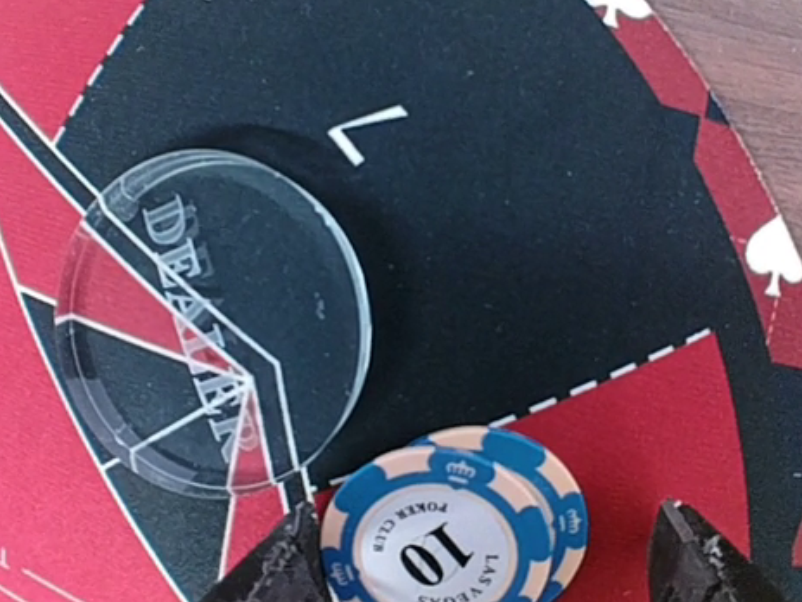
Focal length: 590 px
Q1. What is the dealer disc at x=229, y=282's position relative to the fingertips, in the tool frame (cm)? Return JSON. Use signs: + is right and down and forward.
A1. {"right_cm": -4.6, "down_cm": -4.0, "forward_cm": 2.1}

Q2. Robot, is the blue-white chip at x=432, y=535 under 2.7 centimeters from your finger tips? Return JSON.
A2. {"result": true}

